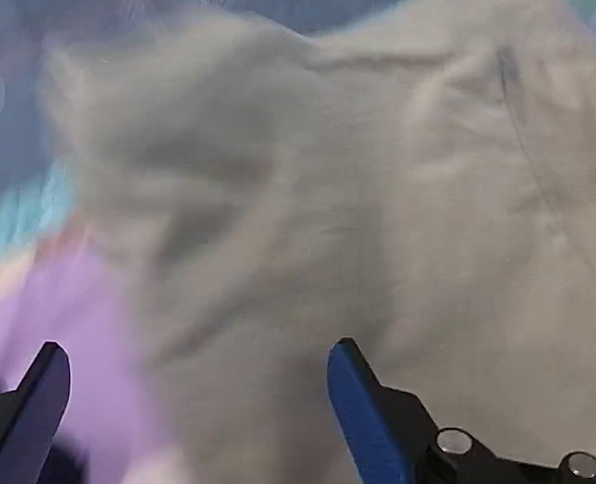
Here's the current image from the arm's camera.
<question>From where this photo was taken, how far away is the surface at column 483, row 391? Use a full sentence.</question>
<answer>From the viewpoint of this photo, the surface at column 483, row 391 is 172 mm away.</answer>
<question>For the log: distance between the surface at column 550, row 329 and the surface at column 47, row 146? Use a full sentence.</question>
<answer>From the surface at column 550, row 329 to the surface at column 47, row 146 it is 564 mm.</answer>
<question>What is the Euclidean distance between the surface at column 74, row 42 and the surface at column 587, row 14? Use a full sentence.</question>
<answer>The 3D distance between the surface at column 74, row 42 and the surface at column 587, row 14 comes to 702 mm.</answer>
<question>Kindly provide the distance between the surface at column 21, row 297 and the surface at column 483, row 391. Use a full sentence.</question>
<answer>The estimated distance from the surface at column 483, row 391 to the surface at column 21, row 297 is 394 mm.</answer>
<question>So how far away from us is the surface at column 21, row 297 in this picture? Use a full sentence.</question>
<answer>From the look of it, the surface at column 21, row 297 is 390 mm from the camera.</answer>
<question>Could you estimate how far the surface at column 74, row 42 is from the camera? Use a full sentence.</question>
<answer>The surface at column 74, row 42 sits 548 mm from the camera.</answer>
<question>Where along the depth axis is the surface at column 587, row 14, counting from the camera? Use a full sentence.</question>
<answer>The surface at column 587, row 14 has a depth from the camera of 512 mm.</answer>
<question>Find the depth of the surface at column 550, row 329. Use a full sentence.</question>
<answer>The surface at column 550, row 329 is at a depth of 183 mm.</answer>
